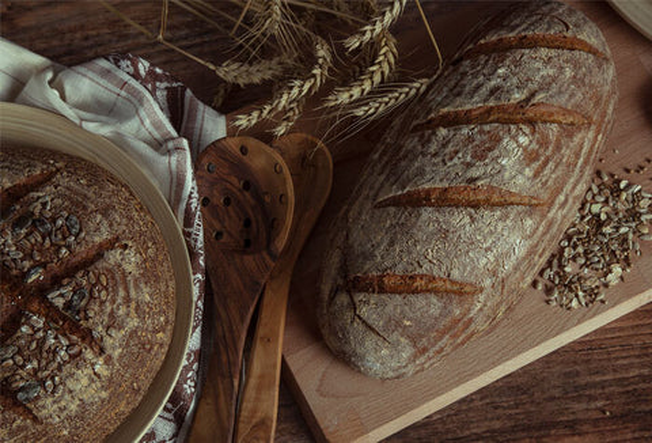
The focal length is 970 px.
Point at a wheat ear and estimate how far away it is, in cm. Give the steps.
Position in the image: (292, 89)
Endpoints: (238, 128), (332, 56)
Size in the image = √((332 − 238)² + (128 − 56)²) = 118 px
True size ≈ 8.5 cm
Depth = focal length × true size / size in the image = 970 × 8.5 / 118 = 69.9 cm
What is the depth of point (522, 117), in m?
0.67
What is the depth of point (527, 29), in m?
0.70
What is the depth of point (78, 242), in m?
0.60
